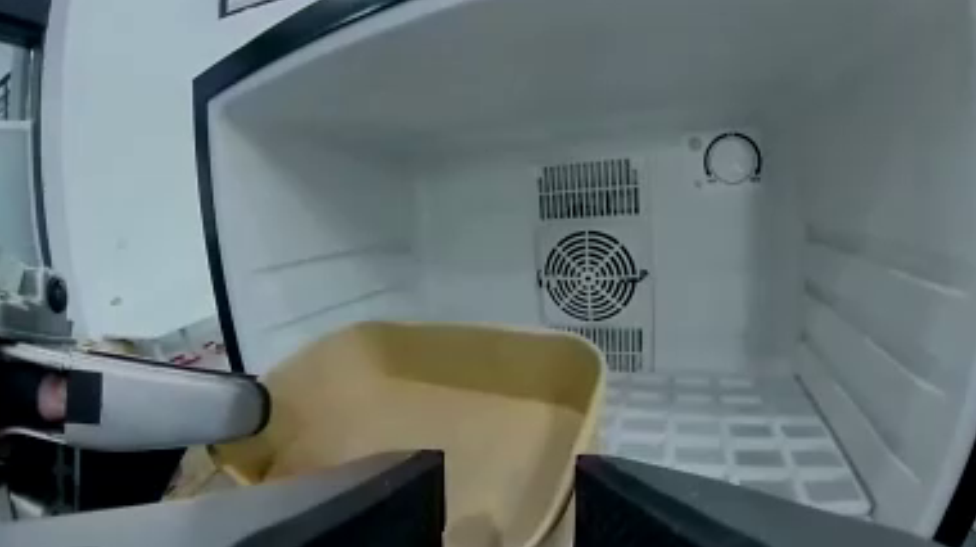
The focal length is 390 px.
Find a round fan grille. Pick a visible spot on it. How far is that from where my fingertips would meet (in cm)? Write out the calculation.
Where the fingertips would meet: pixel (484, 452), depth ~ 10.7 cm
Round fan grille: pixel (586, 270), depth ~ 33.0 cm
Ahead = object depth - fingertip depth = 33.0 - 10.7 = 22.3 cm
Right of the fingertips ~ 7.5 cm
Down from the fingertips ~ -5.2 cm
Distance = sqrt(ahead**2 + right**2 + down**2) = sqrt(22.3**2 + 7.5**2 + (-5.2)**2) = 24.1 cm
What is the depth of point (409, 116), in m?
0.273
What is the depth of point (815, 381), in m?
0.227
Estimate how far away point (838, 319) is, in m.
0.197
